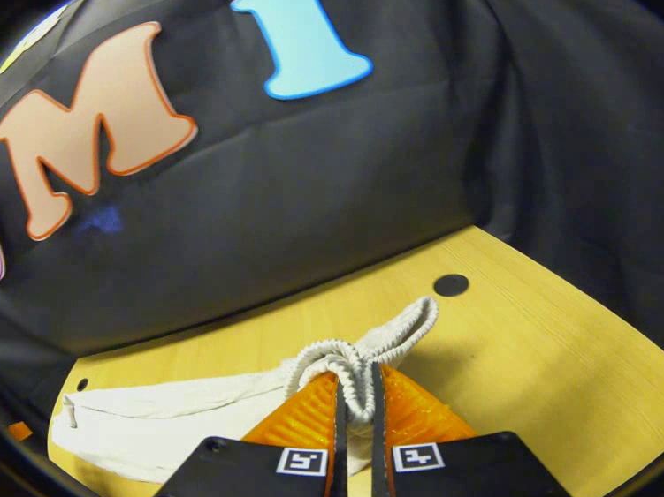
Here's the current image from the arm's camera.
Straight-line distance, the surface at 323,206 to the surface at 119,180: 332 millimeters.
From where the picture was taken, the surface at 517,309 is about 314 millimeters away.
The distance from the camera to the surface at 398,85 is 364 millimeters.
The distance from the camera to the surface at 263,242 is 434 millimeters.
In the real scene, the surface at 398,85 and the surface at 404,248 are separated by 325 millimeters, point to point.
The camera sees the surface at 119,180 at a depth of 331 millimeters.
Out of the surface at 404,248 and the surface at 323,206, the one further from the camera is the surface at 404,248.
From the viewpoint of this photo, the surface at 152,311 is 450 millimeters away.
